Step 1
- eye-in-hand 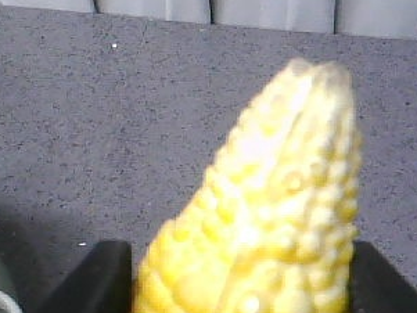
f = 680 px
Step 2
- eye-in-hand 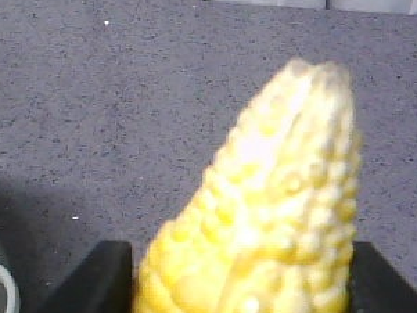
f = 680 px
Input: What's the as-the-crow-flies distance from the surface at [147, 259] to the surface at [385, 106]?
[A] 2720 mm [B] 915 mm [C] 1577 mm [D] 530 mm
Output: [D] 530 mm
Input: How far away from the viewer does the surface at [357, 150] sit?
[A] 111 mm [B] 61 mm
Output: [A] 111 mm
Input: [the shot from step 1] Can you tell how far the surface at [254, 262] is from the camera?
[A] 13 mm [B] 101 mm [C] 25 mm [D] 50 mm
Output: [B] 101 mm
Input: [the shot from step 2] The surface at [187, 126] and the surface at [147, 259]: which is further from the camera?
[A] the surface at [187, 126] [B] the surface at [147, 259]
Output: [A] the surface at [187, 126]
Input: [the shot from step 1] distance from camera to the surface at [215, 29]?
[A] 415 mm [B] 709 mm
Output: [B] 709 mm
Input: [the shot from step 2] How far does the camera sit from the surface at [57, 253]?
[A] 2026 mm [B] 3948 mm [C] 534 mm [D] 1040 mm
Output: [C] 534 mm
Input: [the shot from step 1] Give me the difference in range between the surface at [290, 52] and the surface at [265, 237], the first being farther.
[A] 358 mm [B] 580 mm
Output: [B] 580 mm
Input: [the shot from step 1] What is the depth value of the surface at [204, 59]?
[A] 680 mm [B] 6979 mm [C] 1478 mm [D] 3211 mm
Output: [A] 680 mm
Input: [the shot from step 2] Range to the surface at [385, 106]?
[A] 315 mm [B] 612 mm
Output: [B] 612 mm
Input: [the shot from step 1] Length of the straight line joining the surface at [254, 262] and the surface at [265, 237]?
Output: 4 mm
